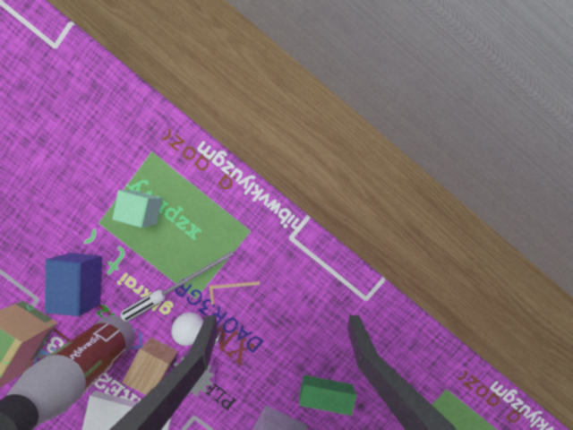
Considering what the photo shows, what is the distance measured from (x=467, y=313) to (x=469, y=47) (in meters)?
0.87

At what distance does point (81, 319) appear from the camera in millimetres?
262

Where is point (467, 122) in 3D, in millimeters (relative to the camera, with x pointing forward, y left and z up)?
(510, -375, 192)

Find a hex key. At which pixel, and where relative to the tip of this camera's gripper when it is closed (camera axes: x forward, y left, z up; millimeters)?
[228,286], offset (116, 57, -13)

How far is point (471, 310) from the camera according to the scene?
0.88 m

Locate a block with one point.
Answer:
[327, 395]

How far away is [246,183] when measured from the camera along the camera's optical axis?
9.69 inches

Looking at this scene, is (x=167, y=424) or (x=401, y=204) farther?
(x=401, y=204)

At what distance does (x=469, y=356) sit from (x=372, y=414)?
0.12 m

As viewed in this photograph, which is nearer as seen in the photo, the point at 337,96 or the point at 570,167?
the point at 570,167

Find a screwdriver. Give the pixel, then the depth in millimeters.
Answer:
(161, 295), 248 millimeters

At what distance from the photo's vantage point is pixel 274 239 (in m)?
0.25

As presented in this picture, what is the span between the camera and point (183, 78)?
818mm

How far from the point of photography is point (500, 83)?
15.37 inches

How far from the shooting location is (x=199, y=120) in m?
0.83

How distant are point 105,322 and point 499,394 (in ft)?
1.37

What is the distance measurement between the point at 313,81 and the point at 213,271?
0.77 metres

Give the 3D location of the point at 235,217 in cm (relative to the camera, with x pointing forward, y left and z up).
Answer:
(25.0, 5.1, -0.2)

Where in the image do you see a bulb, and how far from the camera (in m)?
(188,328), 0.233 m

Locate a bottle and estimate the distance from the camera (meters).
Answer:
[65, 374], 0.188 meters

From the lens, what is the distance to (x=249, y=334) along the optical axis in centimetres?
26.1

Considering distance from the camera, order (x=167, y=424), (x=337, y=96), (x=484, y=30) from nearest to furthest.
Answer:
(x=167, y=424) → (x=484, y=30) → (x=337, y=96)
